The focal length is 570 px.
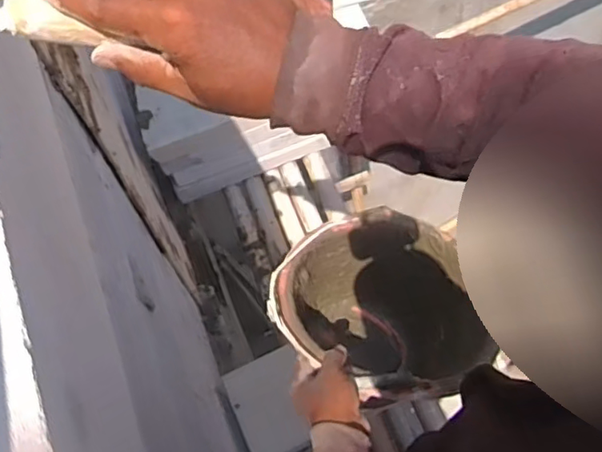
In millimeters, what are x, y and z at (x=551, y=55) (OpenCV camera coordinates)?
(140, -95, 320)

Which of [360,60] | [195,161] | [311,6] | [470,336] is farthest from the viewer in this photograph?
[195,161]

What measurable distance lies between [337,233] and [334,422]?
292mm

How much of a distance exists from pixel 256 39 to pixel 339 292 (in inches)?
25.61

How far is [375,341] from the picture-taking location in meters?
0.925

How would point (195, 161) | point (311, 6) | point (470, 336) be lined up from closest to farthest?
point (470, 336), point (311, 6), point (195, 161)

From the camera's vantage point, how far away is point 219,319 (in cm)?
149.1

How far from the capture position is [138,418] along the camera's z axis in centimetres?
47.1

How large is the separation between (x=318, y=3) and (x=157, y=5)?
3.701 ft

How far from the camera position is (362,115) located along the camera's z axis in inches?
12.99

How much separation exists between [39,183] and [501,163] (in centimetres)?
33.9

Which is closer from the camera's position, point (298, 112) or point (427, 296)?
point (298, 112)

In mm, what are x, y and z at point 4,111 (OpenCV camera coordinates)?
(-210, -81, 408)

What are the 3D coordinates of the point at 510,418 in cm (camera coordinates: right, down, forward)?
(14.1, 13.0, 38.8)

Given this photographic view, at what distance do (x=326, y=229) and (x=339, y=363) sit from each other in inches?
8.11

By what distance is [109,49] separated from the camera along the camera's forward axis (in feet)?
1.106

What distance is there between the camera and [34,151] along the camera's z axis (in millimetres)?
459

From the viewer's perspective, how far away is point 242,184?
1.591 metres

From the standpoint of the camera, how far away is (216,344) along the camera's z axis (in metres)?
1.437

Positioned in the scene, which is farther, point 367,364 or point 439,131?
point 367,364

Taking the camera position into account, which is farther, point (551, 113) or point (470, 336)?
point (470, 336)

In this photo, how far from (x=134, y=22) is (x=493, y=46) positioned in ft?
0.654

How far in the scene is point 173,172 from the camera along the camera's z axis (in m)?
1.457
